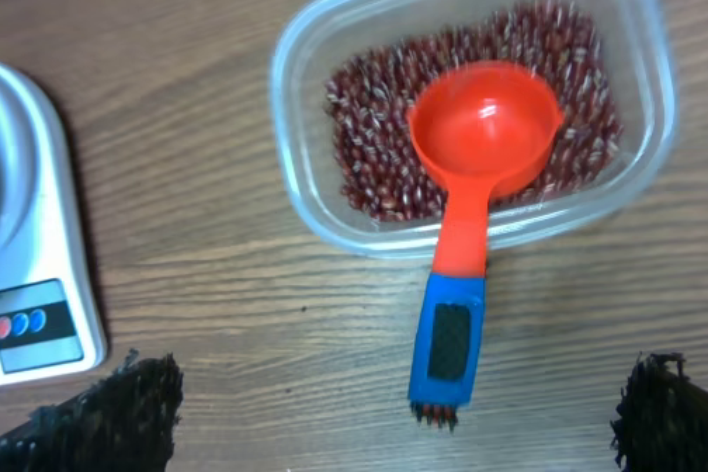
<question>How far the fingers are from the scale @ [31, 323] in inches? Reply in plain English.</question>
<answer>The separation between the fingertips and the scale @ [31, 323] measures 12.5 in.</answer>
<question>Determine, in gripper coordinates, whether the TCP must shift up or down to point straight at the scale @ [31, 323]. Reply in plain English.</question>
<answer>To aim directly at the scale @ [31, 323], the end effector must shift, in its own frame, down.</answer>
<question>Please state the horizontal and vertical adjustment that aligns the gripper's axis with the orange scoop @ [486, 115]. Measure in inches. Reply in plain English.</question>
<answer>Lining the jaws up with the orange scoop @ [486, 115] requires a translation of 1.5 in right and 0.9 in up.</answer>
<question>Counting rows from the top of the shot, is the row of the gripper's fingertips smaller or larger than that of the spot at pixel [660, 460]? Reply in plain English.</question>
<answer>The row number is smaller for the gripper's fingertips.</answer>
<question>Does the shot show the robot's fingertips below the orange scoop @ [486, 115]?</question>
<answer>Yes.</answer>
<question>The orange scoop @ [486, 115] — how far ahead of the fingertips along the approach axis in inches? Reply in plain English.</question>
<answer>The axial distance from the jaws to the orange scoop @ [486, 115] is 6.0 in.</answer>
